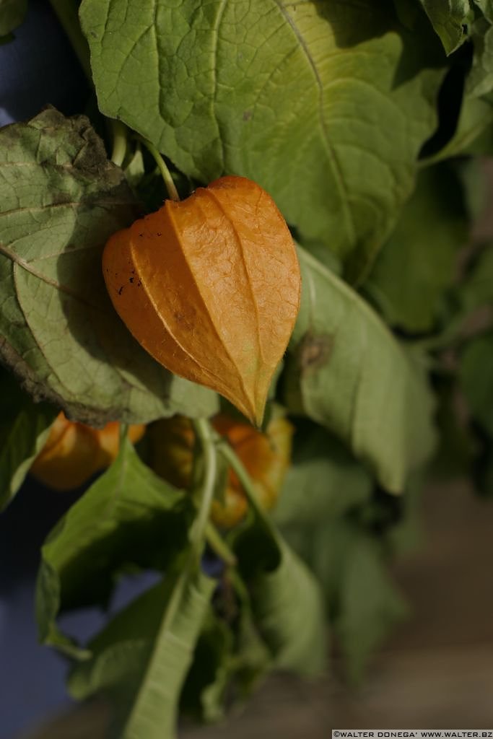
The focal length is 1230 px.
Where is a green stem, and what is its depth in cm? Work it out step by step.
Location: (206, 483)
Endpoints: (198, 558), (208, 421)
Size in pixels = sqrt((208 - 198)^2 + (558 - 421)^2) = 137 px
True size: about 3.5 cm
Distance from the camera = focal length * true size / size in pixels = 1230 * 3.5 / 137 = 31.4 cm
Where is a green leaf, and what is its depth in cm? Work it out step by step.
Location: (357, 379)
Endpoints: (299, 248), (408, 472)
Size in pixels = sqrt((408 - 299)^2 + (472 - 248)^2) = 249 px
True size: about 6.4 cm
Distance from the camera = focal length * true size / size in pixels = 1230 * 6.4 / 249 = 31.6 cm
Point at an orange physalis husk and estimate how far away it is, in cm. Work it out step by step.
Location: (211, 287)
Endpoints: (182, 201), (258, 425)
Size in pixels = sqrt((258 - 182)^2 + (425 - 201)^2) = 237 px
True size: about 4.9 cm
Distance from the camera = focal length * true size / size in pixels = 1230 * 4.9 / 237 = 25.4 cm
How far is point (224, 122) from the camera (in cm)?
26.9
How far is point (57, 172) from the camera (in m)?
0.264
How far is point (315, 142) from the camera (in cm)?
28.4
